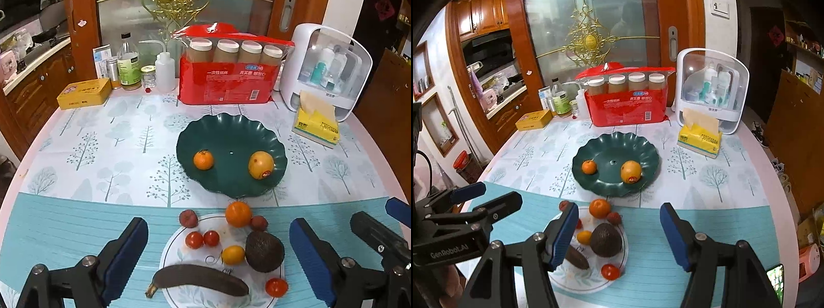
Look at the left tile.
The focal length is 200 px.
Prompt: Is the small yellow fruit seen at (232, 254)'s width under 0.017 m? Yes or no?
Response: No.

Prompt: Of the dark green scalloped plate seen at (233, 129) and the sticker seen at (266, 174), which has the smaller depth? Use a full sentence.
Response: Looking at the dark green scalloped plate seen at (233, 129) and the sticker seen at (266, 174), what sits nearer the lens is the sticker.

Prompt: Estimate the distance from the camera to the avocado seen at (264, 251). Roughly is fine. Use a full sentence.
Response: The distance between the lens and the avocado seen at (264, 251) is 0.26 m.

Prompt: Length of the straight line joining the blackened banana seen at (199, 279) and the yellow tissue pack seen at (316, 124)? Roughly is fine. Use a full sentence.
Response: The actual distance between the blackened banana seen at (199, 279) and the yellow tissue pack seen at (316, 124) is close to 0.46 m.

